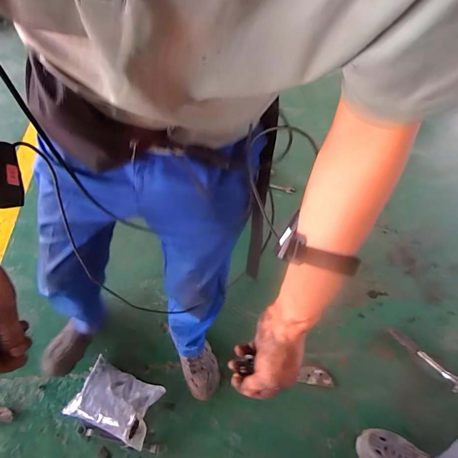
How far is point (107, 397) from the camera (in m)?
0.928
